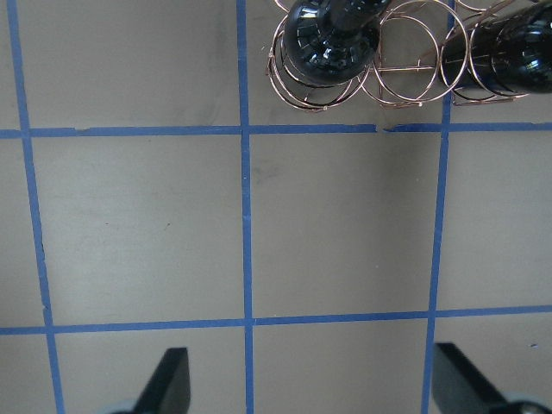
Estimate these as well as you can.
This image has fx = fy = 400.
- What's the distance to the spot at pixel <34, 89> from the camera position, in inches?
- That's 17.1in.
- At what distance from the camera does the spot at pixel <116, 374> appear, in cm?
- Approximately 50.6cm.
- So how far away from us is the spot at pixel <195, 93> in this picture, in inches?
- Approximately 17.5in.
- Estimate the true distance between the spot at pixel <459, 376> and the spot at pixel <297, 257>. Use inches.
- Estimated: 14.5in.
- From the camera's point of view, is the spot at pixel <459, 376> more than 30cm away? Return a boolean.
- false
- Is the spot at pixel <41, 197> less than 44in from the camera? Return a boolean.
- true
